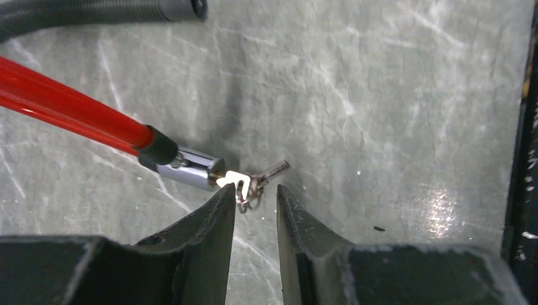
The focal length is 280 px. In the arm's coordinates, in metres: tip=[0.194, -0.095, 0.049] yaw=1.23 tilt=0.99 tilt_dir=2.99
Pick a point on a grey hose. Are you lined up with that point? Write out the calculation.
Grey hose: pixel (28, 16)
Going straight down, the gripper lands at: (276, 184)
Gap right in the picture ~ -0.232 m
Gap up in the picture ~ 0.150 m
Picture right, in the arm's axes = (cos(yaw), sin(yaw)) = (cos(1.23), sin(1.23)) = (0.334, 0.942)
Picture up, in the arm's axes = (-sin(yaw), cos(yaw)) = (-0.942, 0.334)
Move = gap right * picture right + gap up * picture up = -0.232 * (0.334, 0.942) + 0.150 * (-0.942, 0.334) = (-0.219, -0.168) m
Target = tip + move = (0.194, -0.095) + (-0.219, -0.168) = (-0.025, -0.263) m
Length of the move = sqrt((-0.219)**2 + (-0.168)**2) = 0.276 m
Lined up (within 0.02 m)? 0.276 >= 0.02, so no
